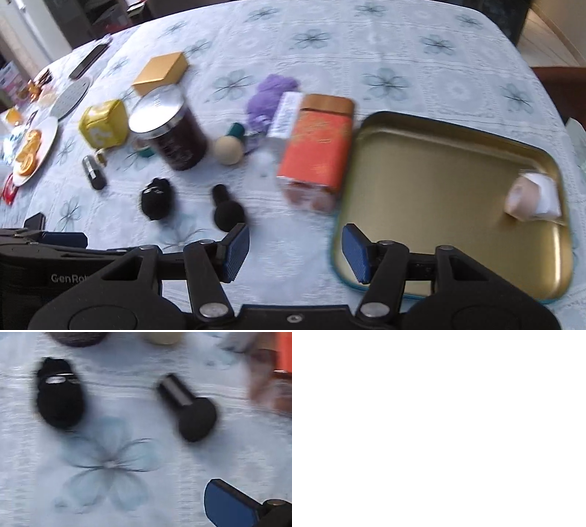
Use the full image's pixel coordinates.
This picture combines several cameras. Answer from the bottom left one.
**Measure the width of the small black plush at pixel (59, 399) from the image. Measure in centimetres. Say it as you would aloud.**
four centimetres

